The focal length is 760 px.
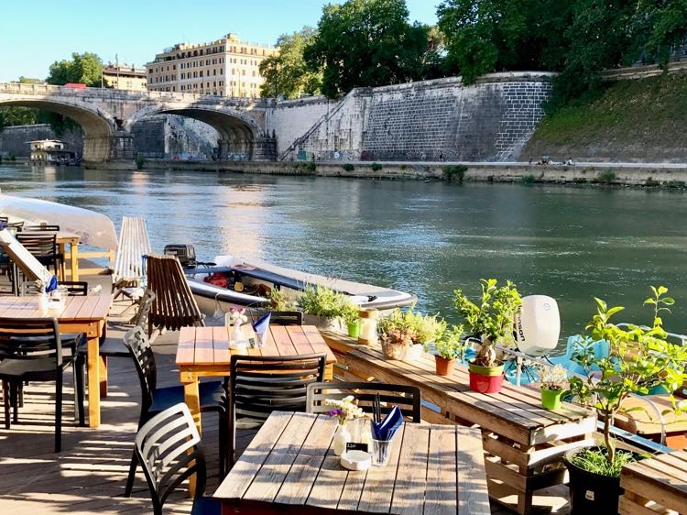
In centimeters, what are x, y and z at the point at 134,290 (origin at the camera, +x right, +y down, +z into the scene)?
(-204, 32, 735)

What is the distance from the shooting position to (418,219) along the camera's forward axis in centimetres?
2337

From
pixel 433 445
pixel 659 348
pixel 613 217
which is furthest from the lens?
pixel 613 217

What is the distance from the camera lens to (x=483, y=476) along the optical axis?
2209 millimetres

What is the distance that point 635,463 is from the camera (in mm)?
2734

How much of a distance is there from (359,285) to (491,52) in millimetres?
35061

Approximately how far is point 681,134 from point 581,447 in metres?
32.8

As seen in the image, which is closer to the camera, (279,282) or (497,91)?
(279,282)

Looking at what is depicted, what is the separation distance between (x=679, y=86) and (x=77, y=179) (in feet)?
105

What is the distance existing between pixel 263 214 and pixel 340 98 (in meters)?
26.8

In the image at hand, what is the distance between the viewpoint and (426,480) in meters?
2.15

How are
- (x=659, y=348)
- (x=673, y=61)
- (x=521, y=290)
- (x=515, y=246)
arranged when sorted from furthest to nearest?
1. (x=673, y=61)
2. (x=515, y=246)
3. (x=521, y=290)
4. (x=659, y=348)

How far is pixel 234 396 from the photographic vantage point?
124 inches

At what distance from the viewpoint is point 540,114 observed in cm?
3965

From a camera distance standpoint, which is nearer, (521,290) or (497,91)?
(521,290)

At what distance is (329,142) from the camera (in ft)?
168

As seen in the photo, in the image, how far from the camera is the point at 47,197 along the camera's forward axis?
96.5 feet

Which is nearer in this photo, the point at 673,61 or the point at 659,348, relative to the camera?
the point at 659,348

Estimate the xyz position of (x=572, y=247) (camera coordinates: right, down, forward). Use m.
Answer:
(5.29, -0.21, 18.03)

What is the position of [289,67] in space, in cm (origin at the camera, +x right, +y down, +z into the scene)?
(-426, -1499, 6112)

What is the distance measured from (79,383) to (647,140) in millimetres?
33423

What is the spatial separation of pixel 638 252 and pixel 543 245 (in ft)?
6.91

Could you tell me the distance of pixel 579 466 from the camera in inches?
117
